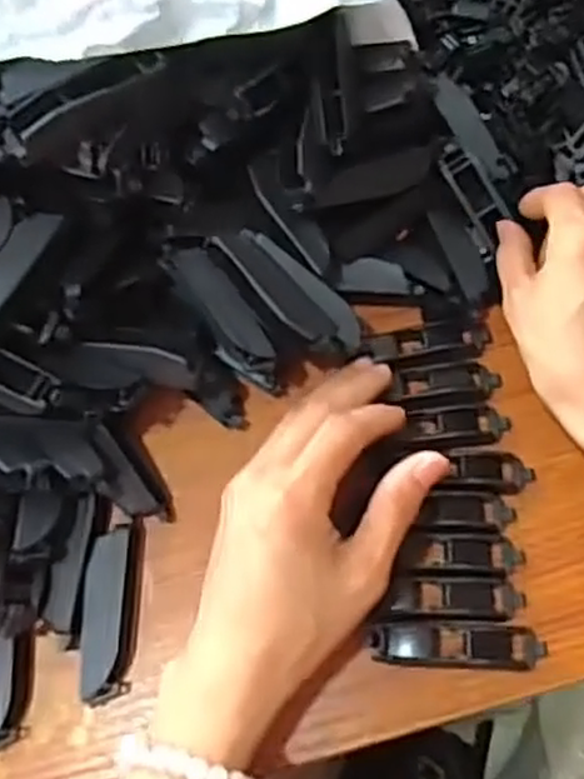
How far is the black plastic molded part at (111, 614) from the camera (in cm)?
36.6
